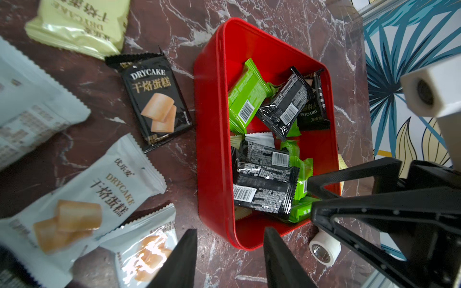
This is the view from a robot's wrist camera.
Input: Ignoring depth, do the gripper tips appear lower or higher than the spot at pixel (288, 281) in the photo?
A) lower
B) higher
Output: B) higher
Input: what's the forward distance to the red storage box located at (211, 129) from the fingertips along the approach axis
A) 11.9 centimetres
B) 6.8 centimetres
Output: B) 6.8 centimetres
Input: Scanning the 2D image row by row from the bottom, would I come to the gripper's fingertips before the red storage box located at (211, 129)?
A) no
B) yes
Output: B) yes
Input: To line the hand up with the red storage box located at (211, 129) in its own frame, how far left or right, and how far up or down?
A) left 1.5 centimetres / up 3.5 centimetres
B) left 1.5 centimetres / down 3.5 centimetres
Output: A) left 1.5 centimetres / up 3.5 centimetres
